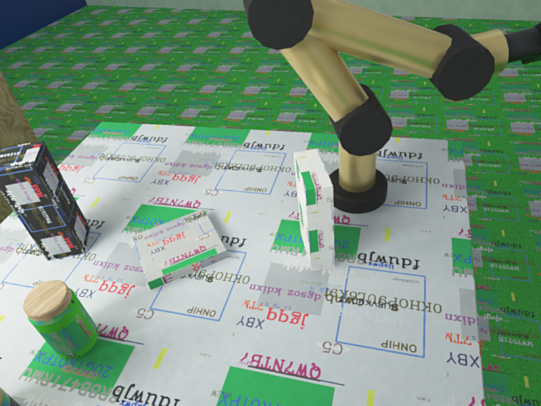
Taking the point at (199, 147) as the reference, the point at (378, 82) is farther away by 1750 mm.
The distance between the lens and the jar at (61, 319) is 591 mm.
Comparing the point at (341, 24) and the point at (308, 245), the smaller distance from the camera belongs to the point at (341, 24).
